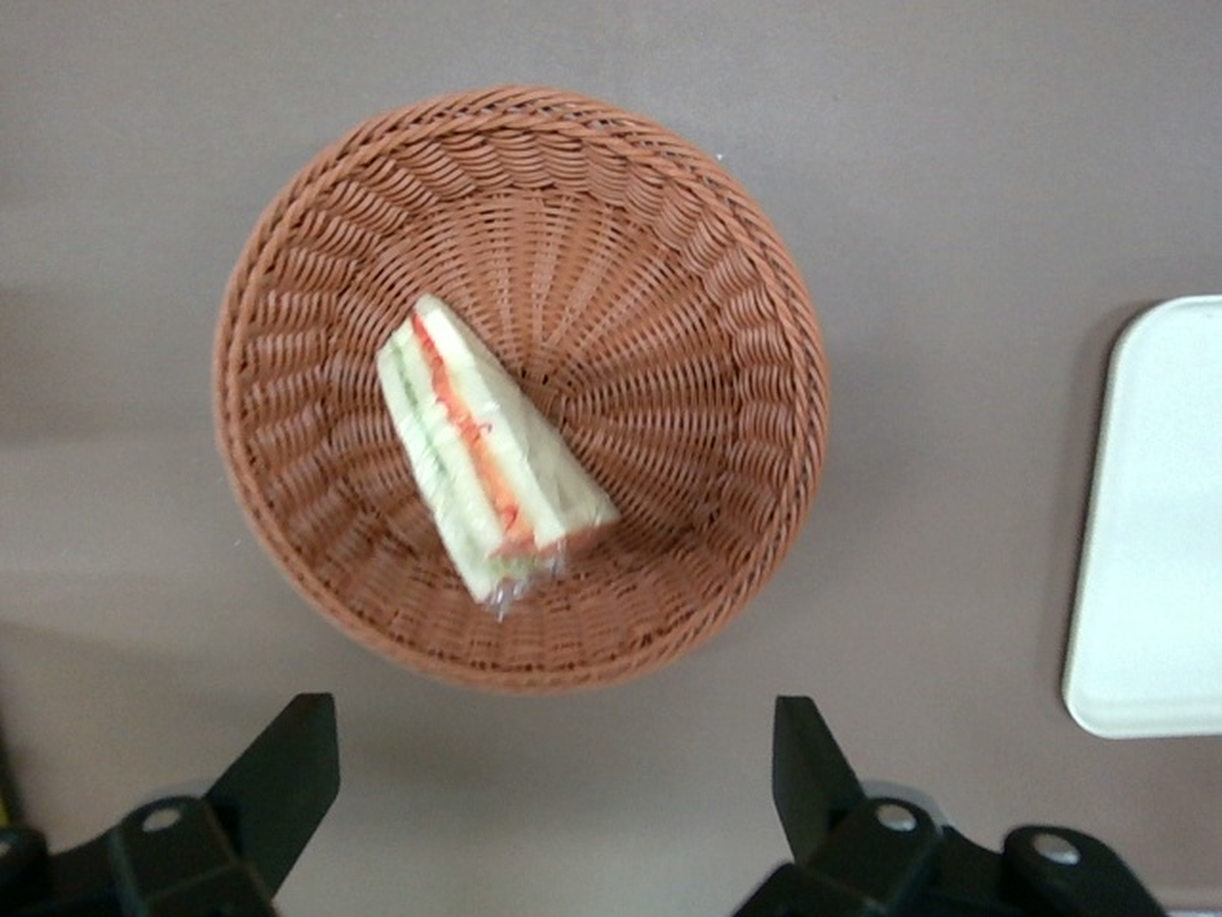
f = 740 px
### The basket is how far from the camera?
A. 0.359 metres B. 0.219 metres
A

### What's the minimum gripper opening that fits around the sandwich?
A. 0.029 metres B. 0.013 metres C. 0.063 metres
C

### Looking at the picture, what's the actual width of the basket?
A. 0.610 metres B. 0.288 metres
B

